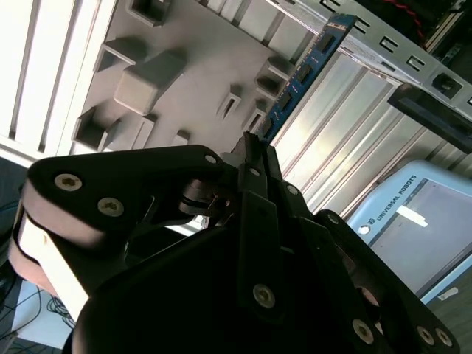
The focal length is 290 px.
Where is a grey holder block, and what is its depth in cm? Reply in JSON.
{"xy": [151, 12], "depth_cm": 30.2}
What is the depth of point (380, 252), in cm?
45.4
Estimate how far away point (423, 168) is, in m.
0.371
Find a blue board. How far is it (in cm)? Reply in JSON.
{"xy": [335, 31], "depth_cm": 14.4}
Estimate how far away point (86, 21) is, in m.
0.324
